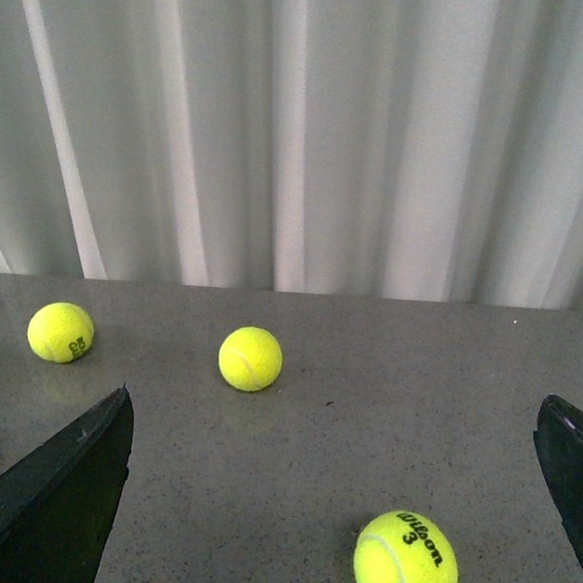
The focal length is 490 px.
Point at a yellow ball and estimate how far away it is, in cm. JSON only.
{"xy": [401, 547], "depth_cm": 30.3}
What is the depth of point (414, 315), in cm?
66.7
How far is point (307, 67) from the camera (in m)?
0.546
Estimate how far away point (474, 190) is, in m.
0.637
